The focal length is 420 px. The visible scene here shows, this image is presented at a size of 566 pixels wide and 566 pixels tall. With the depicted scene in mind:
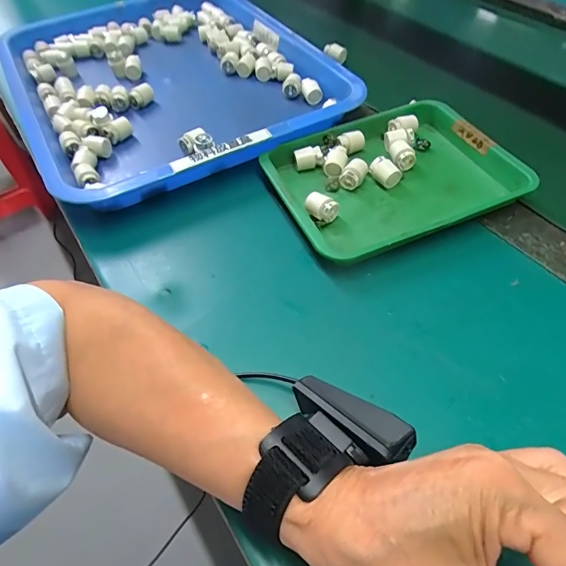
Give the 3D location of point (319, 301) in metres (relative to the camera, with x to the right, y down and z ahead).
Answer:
(0.029, 0.015, 0.327)

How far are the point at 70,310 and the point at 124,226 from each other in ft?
0.56

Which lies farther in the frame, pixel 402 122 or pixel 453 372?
pixel 402 122

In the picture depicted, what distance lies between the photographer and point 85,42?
596 mm

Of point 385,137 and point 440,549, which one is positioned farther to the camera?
point 385,137

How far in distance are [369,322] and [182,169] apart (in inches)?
8.57

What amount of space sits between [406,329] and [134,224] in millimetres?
264

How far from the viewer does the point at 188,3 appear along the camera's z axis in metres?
0.64

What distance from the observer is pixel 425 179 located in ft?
1.36

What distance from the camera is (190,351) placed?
0.24 meters

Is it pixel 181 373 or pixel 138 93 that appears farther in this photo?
pixel 138 93

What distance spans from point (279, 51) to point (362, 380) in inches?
18.05

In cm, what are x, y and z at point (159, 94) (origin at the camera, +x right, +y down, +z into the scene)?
(-15.4, -23.5, 52.3)

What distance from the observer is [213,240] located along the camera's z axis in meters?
0.37

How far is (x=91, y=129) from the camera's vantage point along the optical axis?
0.46 metres

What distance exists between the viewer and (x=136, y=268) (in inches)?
14.30

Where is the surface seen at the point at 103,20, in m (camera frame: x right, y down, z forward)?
(-0.278, -0.407, 0.651)

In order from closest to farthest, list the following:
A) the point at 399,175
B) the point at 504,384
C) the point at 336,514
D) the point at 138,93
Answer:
the point at 336,514, the point at 504,384, the point at 399,175, the point at 138,93

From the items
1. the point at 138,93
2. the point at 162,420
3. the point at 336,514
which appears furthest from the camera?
the point at 138,93

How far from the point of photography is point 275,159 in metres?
0.42

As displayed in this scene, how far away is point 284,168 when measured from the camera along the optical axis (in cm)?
43.5

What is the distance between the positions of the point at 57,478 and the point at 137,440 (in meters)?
0.05

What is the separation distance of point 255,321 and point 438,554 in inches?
7.79
